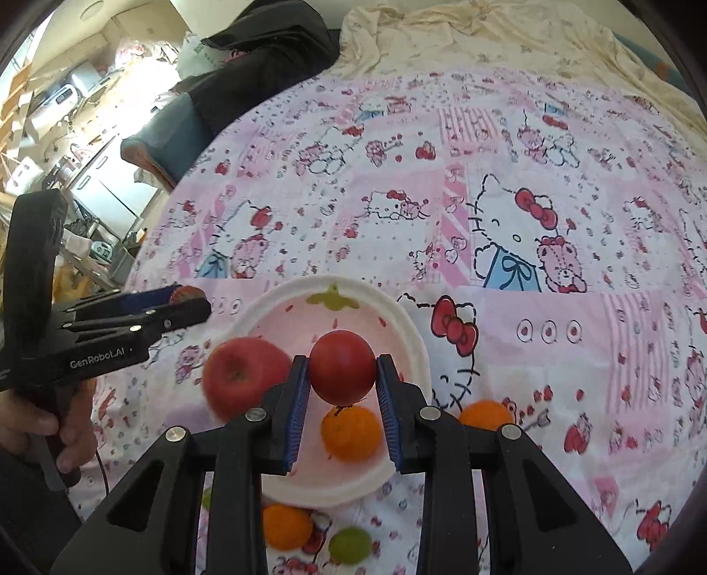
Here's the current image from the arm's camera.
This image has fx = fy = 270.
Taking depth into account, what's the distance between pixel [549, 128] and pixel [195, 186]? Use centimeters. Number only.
56.4
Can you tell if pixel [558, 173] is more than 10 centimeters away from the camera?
Yes.
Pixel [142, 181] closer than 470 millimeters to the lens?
No.
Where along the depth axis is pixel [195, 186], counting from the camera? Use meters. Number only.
0.386
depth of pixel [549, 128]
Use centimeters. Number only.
25.0
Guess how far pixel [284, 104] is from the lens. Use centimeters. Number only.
45.9
